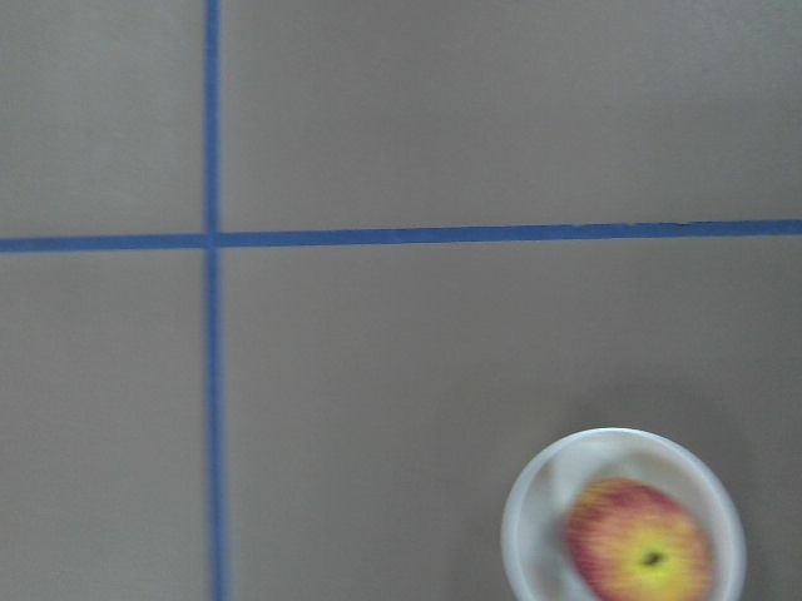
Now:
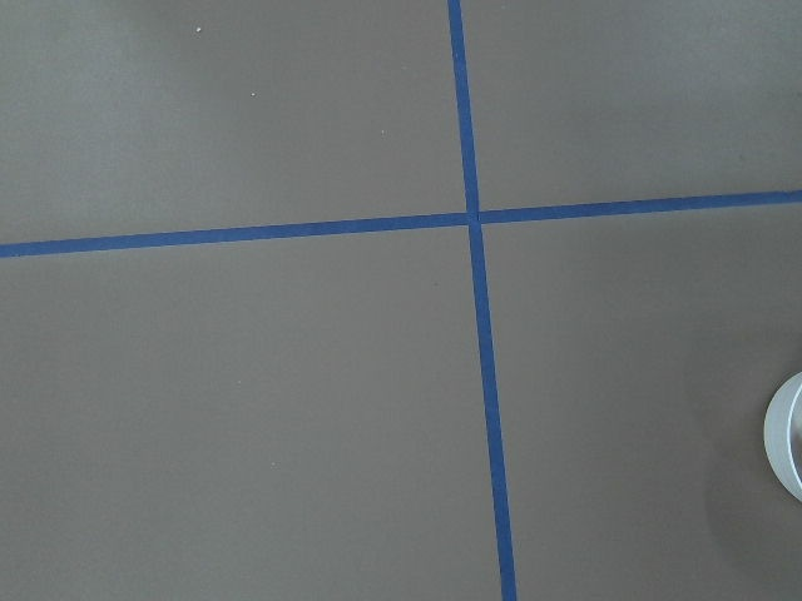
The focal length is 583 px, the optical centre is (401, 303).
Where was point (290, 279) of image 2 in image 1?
out of view
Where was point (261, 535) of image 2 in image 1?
out of view
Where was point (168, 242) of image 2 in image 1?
out of view
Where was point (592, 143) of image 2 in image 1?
[355, 157]
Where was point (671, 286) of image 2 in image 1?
[425, 332]
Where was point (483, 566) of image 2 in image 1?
out of view
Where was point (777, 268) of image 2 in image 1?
[555, 317]
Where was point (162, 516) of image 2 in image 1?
out of view
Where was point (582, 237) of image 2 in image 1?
[330, 269]
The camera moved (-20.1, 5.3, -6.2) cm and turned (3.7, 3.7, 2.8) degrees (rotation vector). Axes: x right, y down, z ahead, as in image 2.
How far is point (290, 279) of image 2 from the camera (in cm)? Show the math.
Match in image 1: out of view, so can't triangulate
Estimated depth ≈ 42.2 cm
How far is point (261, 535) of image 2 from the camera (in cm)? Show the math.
Match in image 1: out of view, so can't triangulate
Estimated depth ≈ 39.4 cm
